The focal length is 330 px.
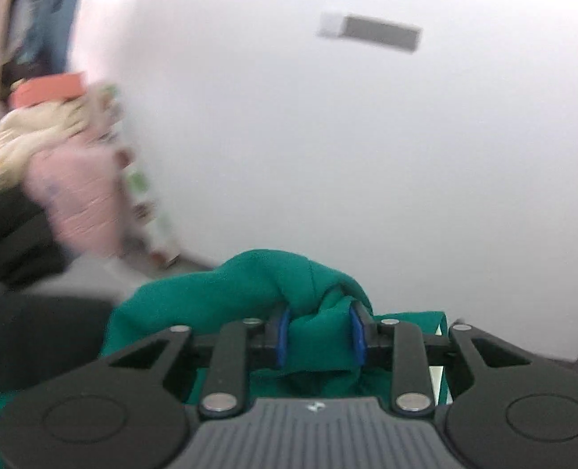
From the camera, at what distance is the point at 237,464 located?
0.142 ft

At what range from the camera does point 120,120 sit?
132.1 centimetres

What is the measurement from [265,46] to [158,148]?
0.64m

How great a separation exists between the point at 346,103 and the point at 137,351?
114.7 centimetres

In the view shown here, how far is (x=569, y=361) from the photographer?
1136mm

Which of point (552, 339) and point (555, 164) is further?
point (552, 339)

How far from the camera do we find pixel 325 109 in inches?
43.89

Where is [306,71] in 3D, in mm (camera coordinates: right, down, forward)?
(54, -583, 1080)

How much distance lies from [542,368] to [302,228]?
1254 mm

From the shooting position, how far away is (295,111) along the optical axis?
1.15 metres

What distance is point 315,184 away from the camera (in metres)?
1.23

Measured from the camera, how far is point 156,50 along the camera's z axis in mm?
1187

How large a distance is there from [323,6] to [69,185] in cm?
117.6

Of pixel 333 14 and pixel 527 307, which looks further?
pixel 527 307

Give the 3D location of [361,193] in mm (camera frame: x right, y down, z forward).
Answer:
(267, -153, 1190)

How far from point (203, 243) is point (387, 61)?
3.533 feet

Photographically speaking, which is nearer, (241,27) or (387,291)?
(241,27)

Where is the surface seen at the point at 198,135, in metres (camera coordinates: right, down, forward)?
(-0.379, -0.405, 1.279)

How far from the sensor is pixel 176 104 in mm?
1254

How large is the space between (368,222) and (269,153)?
459 millimetres

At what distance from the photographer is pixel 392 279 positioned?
4.202 feet
